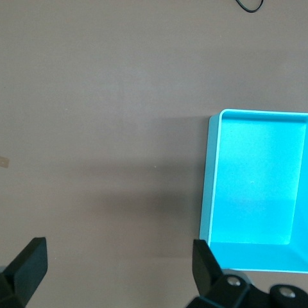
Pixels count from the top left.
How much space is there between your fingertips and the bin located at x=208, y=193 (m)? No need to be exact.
0.40

